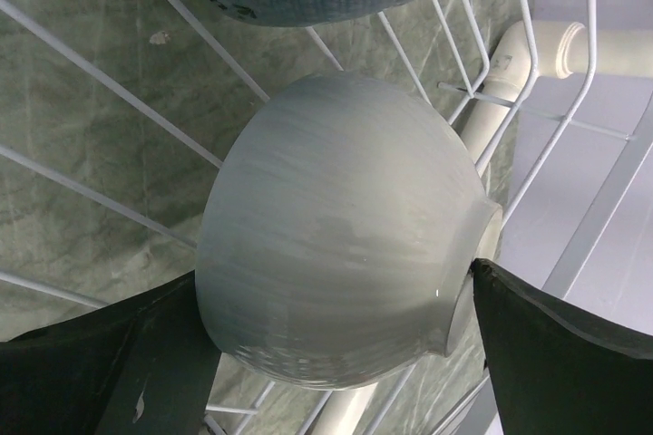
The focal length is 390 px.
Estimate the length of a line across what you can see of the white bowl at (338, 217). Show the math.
Real size ~ 9.2 cm
Edges: (292, 383), (401, 90)
Apparent size = sqrt((401 - 292)**2 + (383 - 90)**2) = 313 px
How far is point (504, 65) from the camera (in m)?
0.25
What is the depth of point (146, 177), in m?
0.15
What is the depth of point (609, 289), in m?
0.35
